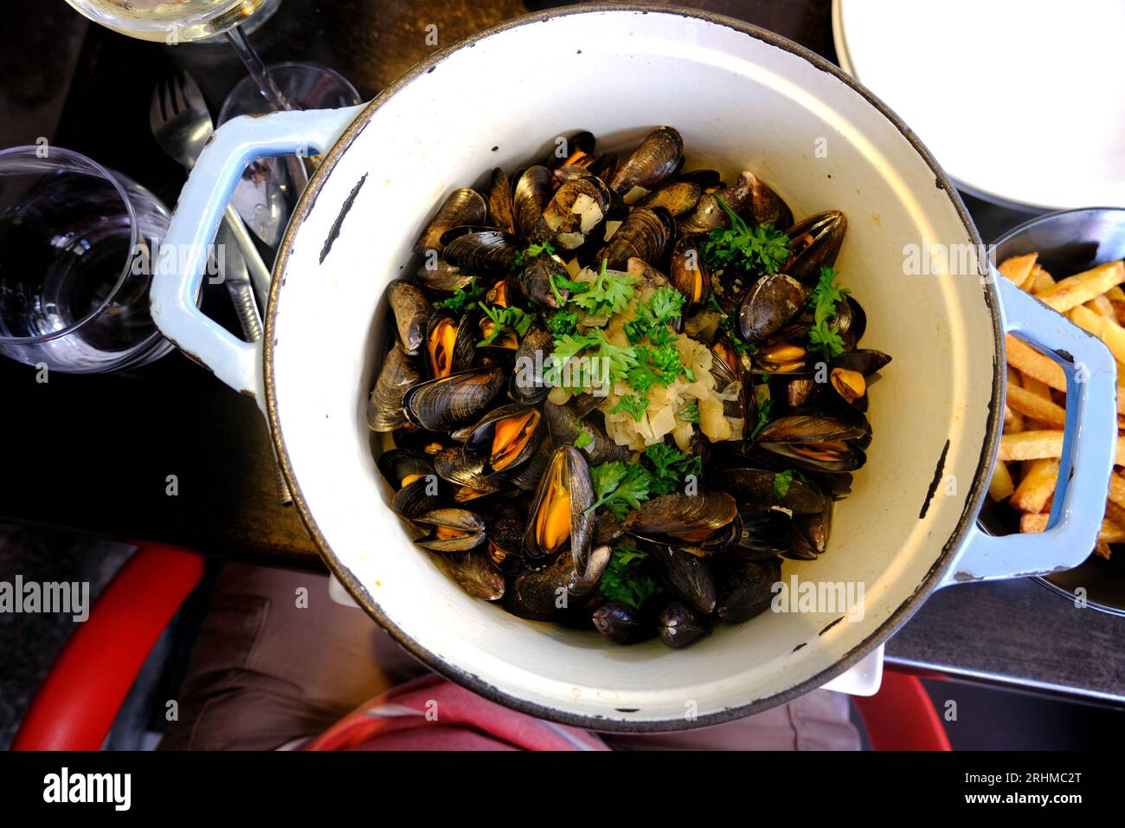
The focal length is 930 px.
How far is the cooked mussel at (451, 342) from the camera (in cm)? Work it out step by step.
Opposite edges: (446, 316), (446, 377)
Physical span ≈ 2.5 cm
Span in the image = 377 − 316 = 61 px
Depth = focal length × physical span / span in the image = 930 × 2.5 / 61 = 38.1 cm
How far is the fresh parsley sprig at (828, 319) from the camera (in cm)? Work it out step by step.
Opposite edges: (833, 268), (828, 360)
Physical span ≈ 3.8 cm
Span in the image = √((833 − 828)² + (360 − 268)²) = 92 px
Depth = focal length × physical span / span in the image = 930 × 3.8 / 92 = 38.4 cm
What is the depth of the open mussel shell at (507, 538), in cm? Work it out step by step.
Opposite edges: (512, 502), (509, 574)
Physical span ≈ 3.0 cm
Span in the image = √((512 − 509)² + (574 − 502)²) = 72 px
Depth = focal length × physical span / span in the image = 930 × 3.0 / 72 = 38.8 cm
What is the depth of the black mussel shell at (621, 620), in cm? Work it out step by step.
Opposite edges: (592, 625), (650, 625)
Physical span ≈ 2.3 cm
Span in the image = 650 − 592 = 58 px
Depth = focal length × physical span / span in the image = 930 × 2.3 / 58 = 36.9 cm
